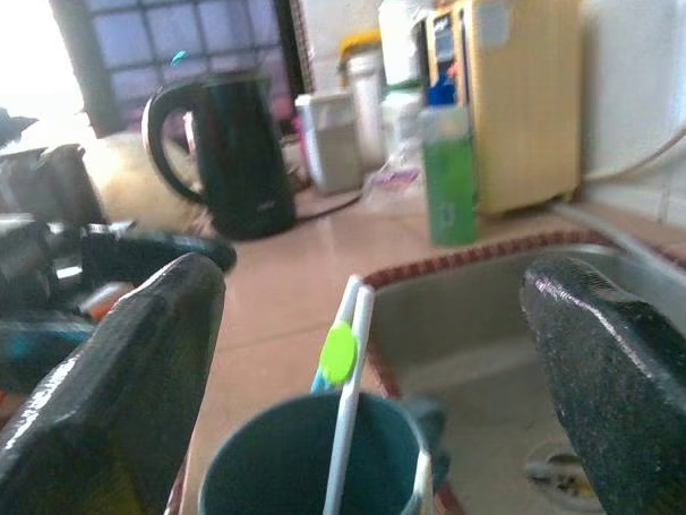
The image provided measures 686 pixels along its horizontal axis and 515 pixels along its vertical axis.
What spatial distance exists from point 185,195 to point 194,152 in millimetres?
75

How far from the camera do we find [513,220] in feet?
2.074

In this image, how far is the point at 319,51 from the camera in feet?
3.587

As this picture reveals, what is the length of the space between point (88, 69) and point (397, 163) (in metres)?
0.777

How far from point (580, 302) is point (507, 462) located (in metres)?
0.451

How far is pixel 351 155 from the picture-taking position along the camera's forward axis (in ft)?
3.077

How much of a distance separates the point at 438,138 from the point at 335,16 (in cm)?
69.4

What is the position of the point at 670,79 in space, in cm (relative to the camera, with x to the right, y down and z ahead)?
(36.7, -19.9, 50.1)

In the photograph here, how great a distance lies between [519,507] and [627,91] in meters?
0.498

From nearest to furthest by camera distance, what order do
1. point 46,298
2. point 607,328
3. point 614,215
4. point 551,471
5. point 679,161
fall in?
1. point 607,328
2. point 46,298
3. point 551,471
4. point 679,161
5. point 614,215

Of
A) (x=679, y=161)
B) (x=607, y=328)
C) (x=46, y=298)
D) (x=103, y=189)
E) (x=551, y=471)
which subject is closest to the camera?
(x=607, y=328)

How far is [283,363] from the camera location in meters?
0.402

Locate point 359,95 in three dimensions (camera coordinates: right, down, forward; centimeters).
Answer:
(3.8, -37.4, 104.6)

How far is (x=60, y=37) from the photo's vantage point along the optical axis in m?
1.031

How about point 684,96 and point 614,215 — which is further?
point 614,215

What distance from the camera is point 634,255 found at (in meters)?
0.493

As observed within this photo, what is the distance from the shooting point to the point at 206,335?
3.42 inches

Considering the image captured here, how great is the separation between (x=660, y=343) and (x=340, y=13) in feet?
3.817

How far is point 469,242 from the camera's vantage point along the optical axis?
58.1 cm

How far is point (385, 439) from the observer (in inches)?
7.57

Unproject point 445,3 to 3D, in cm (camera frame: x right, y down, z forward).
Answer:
(14.8, -36.6, 64.8)

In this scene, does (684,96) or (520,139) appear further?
(520,139)

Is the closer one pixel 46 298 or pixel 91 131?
pixel 46 298
